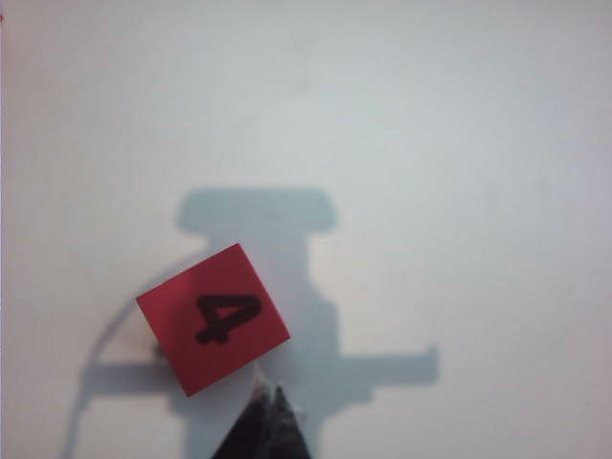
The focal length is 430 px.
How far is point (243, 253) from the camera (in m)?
0.200
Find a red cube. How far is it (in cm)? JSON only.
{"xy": [213, 317], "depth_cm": 19.4}
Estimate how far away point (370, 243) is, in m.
0.257
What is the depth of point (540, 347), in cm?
25.9
